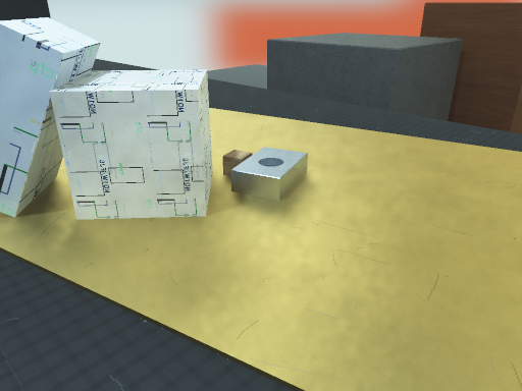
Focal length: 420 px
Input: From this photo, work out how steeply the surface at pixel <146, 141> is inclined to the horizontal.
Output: 90°
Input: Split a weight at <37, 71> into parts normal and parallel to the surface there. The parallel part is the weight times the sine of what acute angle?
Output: 90°
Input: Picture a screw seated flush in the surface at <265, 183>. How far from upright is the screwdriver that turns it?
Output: 90°
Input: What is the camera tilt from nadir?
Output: 65°
